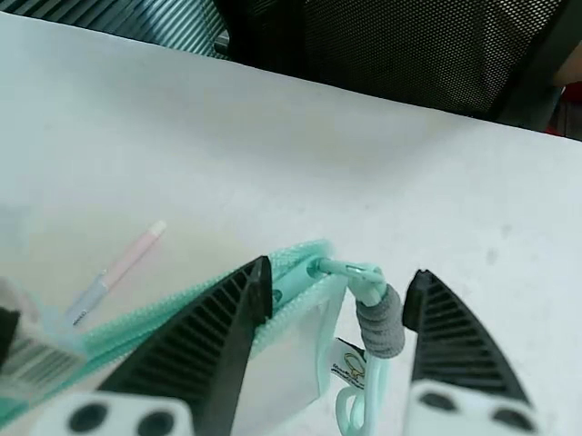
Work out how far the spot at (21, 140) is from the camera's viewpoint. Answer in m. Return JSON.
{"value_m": 0.342}
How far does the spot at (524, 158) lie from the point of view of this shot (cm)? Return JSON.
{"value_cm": 33.2}
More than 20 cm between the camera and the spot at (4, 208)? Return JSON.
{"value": true}
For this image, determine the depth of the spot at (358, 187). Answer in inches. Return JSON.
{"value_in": 12.8}
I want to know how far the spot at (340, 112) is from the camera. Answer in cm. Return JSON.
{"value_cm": 34.9}
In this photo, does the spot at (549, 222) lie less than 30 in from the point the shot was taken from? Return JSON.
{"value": true}
